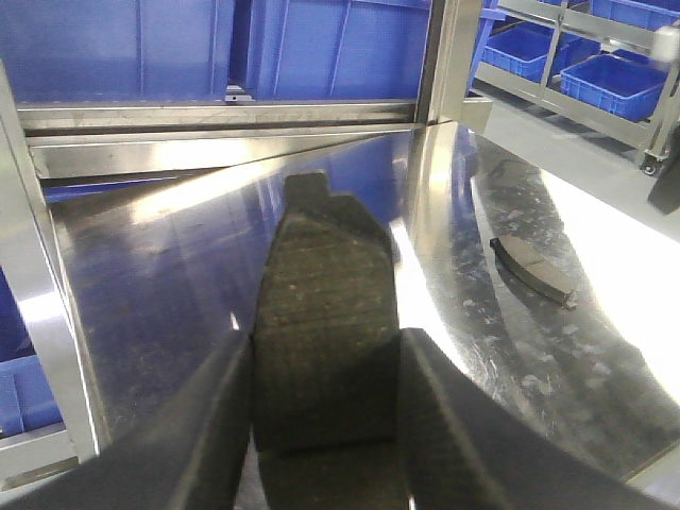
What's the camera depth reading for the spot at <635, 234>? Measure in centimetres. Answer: About 60.3 cm
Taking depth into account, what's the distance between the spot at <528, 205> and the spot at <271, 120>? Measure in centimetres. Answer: About 36.8 cm
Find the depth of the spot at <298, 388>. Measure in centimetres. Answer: About 11.3 cm
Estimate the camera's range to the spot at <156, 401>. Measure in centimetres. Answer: About 39.0 cm
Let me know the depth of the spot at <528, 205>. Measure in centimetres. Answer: About 64.4 cm
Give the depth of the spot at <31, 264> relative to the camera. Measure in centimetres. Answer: About 62.3 cm
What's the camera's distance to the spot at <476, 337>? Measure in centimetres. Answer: About 45.8 cm
